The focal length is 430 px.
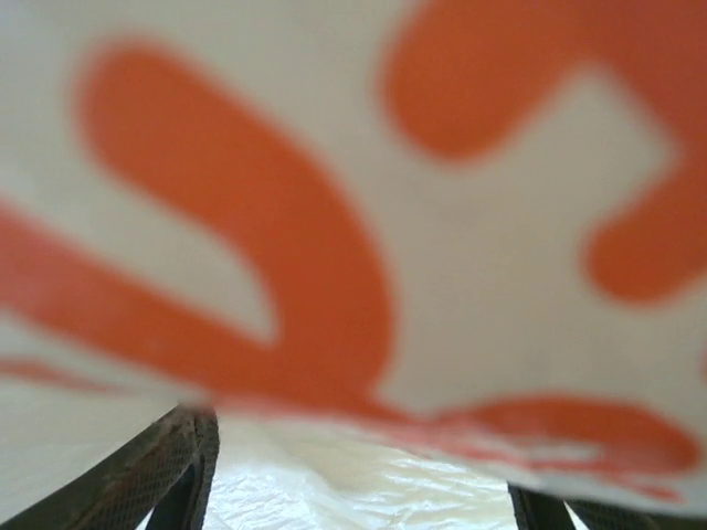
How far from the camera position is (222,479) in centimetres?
26.5

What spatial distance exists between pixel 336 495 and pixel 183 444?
0.184 metres

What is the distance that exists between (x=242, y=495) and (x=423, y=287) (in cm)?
17.2

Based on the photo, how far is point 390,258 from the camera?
0.262 metres

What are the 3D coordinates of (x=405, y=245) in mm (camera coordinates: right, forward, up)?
(34, 260, 10)

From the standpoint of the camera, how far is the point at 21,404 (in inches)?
9.99

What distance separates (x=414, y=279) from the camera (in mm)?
264

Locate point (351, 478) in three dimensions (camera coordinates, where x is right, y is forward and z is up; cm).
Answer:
(0.2, 27.7, -14.0)

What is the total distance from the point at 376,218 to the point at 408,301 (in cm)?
5.6

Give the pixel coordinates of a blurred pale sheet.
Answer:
(497,276)

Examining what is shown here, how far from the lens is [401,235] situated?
0.848 feet

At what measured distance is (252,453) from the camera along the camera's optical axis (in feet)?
0.884

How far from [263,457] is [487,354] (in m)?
0.156

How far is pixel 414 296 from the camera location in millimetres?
266

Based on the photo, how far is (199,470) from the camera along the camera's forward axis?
13.4 cm
